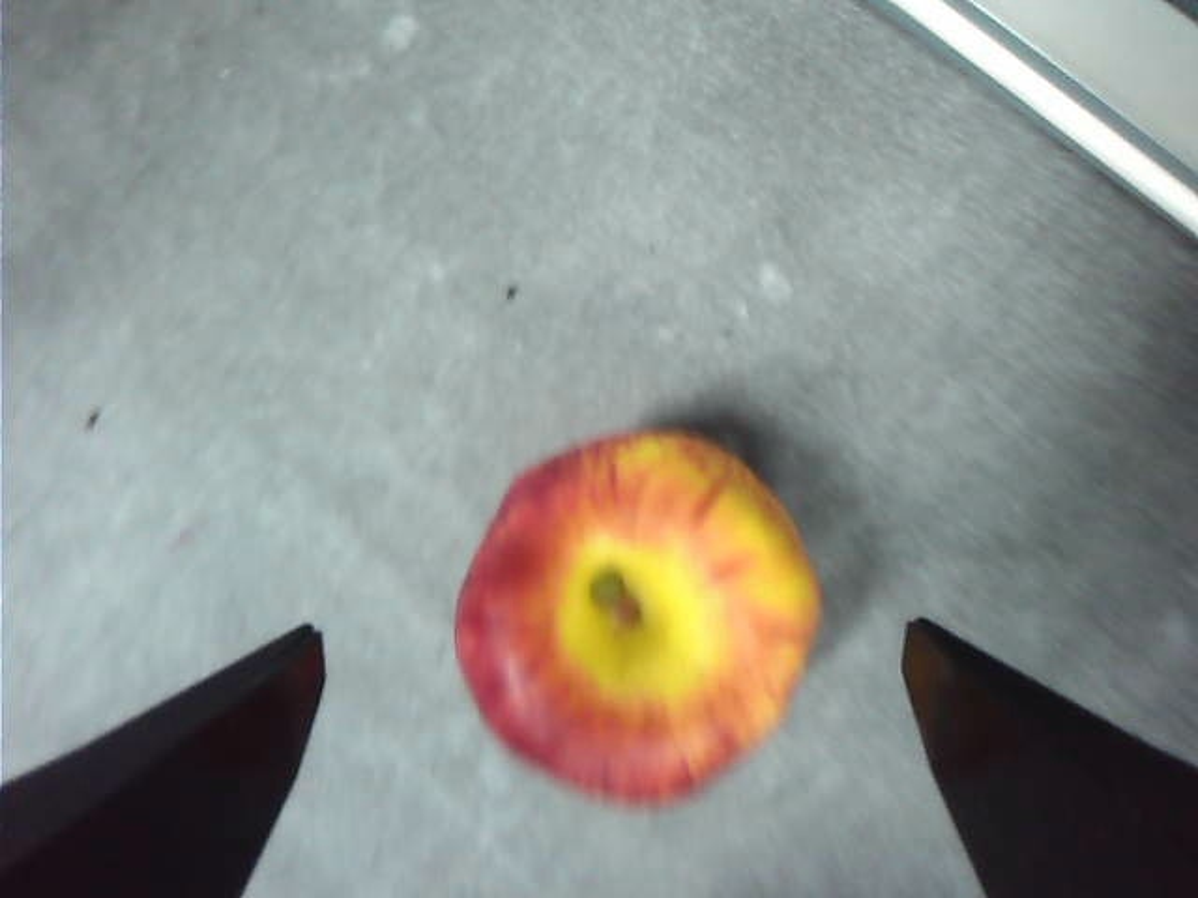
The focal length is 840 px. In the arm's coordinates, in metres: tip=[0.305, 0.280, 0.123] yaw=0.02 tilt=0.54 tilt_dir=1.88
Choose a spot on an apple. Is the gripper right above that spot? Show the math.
Apple: at (637, 607)
Going straight down, the gripper lands at: (646, 633)
Gap right in the picture: about -0.002 m
Gap up in the picture: about 0.004 m
Picture right, in the arm's axes = (cos(yaw), sin(yaw)) = (cos(0.02), sin(0.02)) = (1.000, 0.020)
Picture up, in the arm's axes = (-sin(yaw), cos(yaw)) = (-0.020, 1.000)
Move = gap right * picture right + gap up * picture up = -0.002 * (1.000, 0.020) + 0.004 * (-0.020, 1.000) = (-0.002, 0.004) m
New position = tip + move = (0.305, 0.280) + (-0.002, 0.004) = (0.303, 0.284) m
Length of the move = sqrt((-0.002)^2 + 0.004^2) = 0.004 m
Lined up (within 0.02 m)? 0.004 < 0.02, so yes
